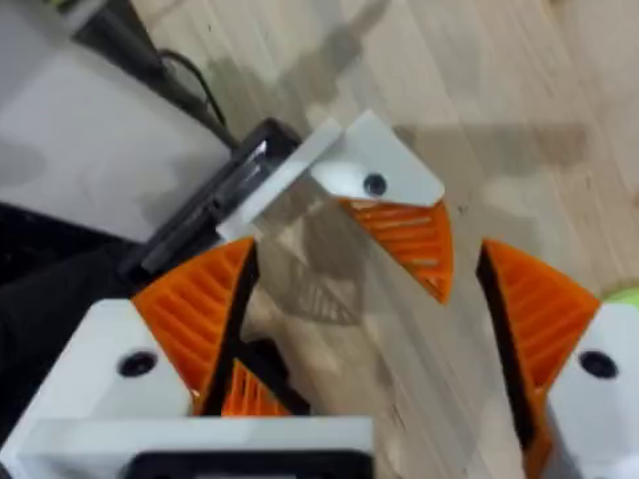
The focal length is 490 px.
- I want to know how far the spot at 369,160 is from the camera.
A. 216 millimeters
B. 687 millimeters
C. 1227 millimeters
D. 385 millimeters
- A
- How much distance lies between the spot at 373,282 and the spot at 376,71, point to point?
A. 324 millimeters
B. 174 millimeters
C. 603 millimeters
- B
- Can you estimate how far the spot at 397,157 is from the spot at 369,160?
- 12 millimeters.
- Give me the depth of the spot at 373,282.
A. 226 millimeters
B. 416 millimeters
- B
- Give me the direct distance from the spot at 499,47 to the spot at 109,109.
A. 160 millimeters
B. 305 millimeters
- B
- the spot at 211,443 vs the spot at 397,157, which is further away
A. the spot at 211,443
B. the spot at 397,157
- B
